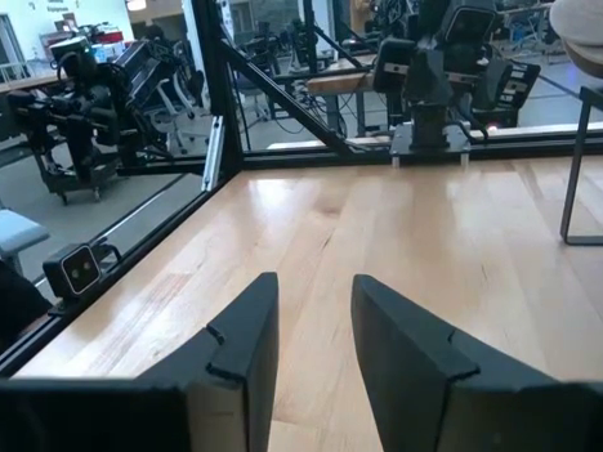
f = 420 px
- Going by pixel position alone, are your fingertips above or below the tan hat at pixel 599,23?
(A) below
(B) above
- A
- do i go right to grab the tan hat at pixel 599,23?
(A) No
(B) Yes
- B
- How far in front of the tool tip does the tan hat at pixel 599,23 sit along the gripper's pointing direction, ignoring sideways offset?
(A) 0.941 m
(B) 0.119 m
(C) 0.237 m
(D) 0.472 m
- C
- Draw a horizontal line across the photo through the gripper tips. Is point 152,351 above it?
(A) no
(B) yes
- A
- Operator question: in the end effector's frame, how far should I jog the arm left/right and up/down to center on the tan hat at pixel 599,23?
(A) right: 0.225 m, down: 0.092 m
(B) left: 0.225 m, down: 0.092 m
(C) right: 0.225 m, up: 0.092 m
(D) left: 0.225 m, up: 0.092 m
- C
